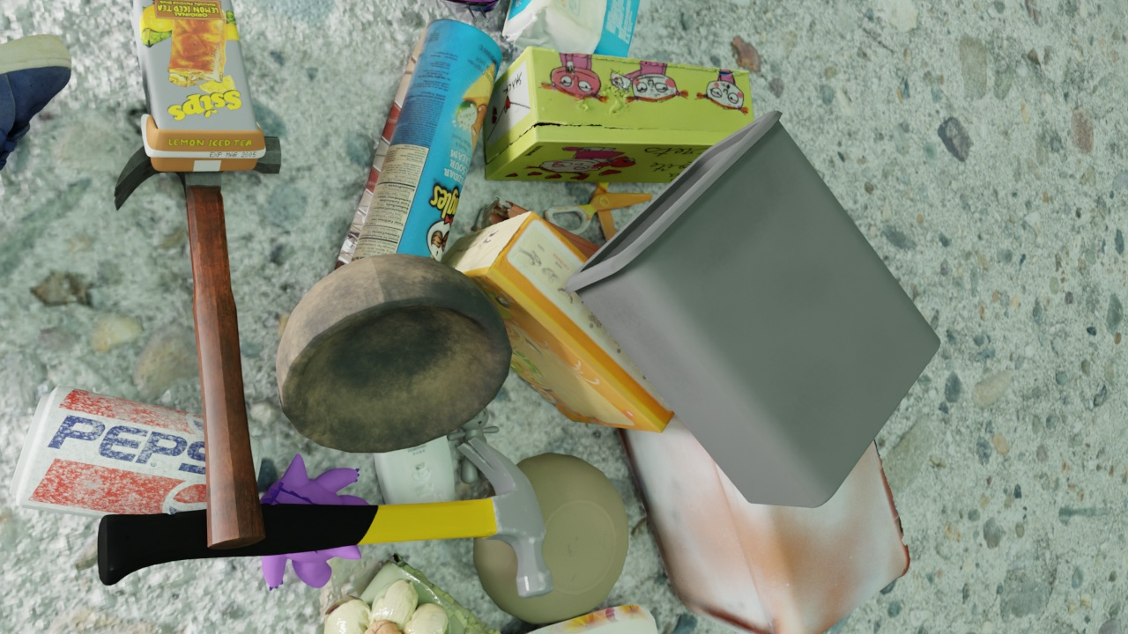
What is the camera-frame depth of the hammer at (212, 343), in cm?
53.9
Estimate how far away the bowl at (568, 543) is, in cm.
71.5
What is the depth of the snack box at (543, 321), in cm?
67.1
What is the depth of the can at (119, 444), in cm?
54.0
